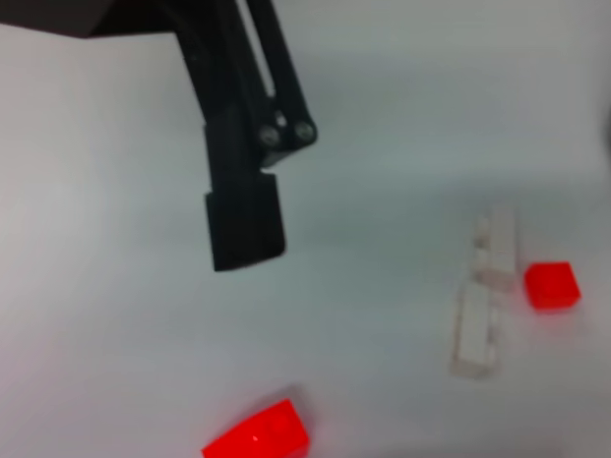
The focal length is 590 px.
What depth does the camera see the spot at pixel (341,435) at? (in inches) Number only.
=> 7.9
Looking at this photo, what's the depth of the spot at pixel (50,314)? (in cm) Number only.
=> 22.1
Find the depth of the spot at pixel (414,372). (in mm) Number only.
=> 214
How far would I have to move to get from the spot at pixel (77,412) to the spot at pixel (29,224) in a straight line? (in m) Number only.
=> 0.083
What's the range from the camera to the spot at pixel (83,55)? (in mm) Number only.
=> 298
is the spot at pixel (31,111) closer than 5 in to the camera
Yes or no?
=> No.
